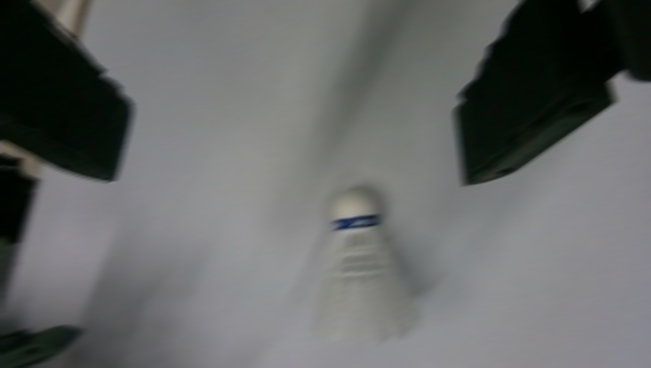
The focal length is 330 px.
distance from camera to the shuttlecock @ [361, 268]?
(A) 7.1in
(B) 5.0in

(A) 7.1in

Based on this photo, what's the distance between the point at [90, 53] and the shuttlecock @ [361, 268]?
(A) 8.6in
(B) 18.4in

(A) 8.6in

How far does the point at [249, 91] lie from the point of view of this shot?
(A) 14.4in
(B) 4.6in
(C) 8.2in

(C) 8.2in

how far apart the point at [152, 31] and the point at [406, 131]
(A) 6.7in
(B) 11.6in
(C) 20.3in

(A) 6.7in

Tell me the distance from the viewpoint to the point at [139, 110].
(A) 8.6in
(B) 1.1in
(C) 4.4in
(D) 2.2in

(A) 8.6in

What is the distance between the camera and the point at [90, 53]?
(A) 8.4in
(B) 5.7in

(A) 8.4in

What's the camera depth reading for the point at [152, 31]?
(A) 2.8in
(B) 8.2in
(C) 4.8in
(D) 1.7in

(B) 8.2in

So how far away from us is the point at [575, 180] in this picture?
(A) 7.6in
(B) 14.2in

(A) 7.6in

